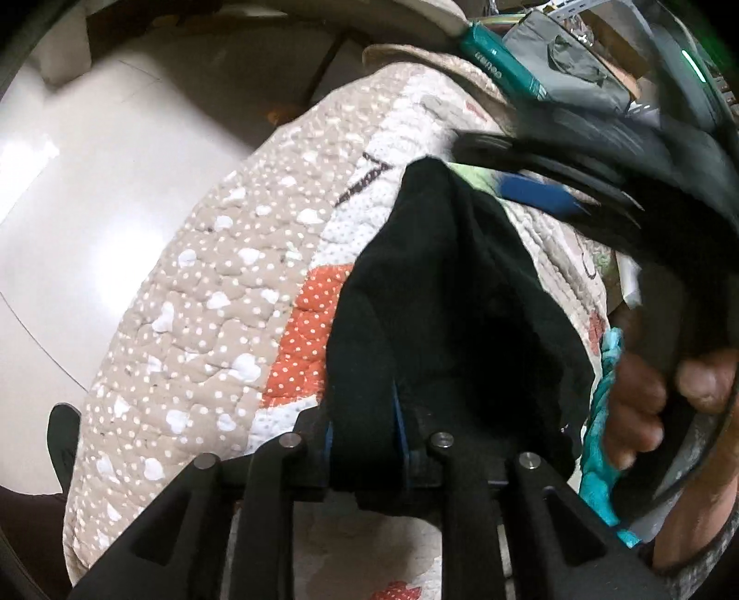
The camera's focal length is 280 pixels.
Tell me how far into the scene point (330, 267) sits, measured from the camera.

6.0in

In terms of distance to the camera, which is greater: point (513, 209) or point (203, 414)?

point (513, 209)

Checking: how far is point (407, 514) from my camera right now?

5.1in

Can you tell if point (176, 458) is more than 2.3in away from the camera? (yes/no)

yes

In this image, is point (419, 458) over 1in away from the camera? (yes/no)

yes

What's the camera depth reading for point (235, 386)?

4.5in

